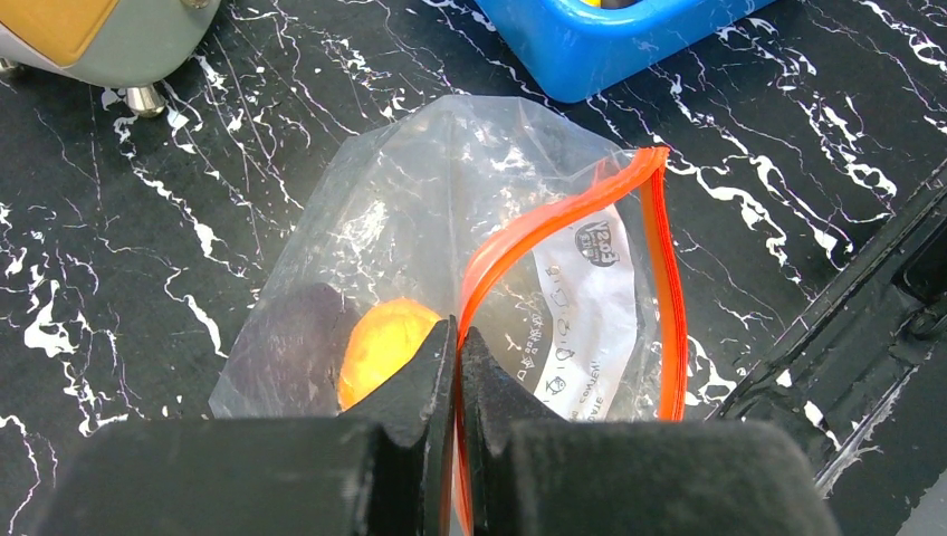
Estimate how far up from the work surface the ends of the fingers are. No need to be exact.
I'd estimate 8 inches.
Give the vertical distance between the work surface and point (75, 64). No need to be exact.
Its height is 4 inches.
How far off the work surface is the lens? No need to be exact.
It's 14 inches up.
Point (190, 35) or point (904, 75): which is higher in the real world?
Point (190, 35) is higher.
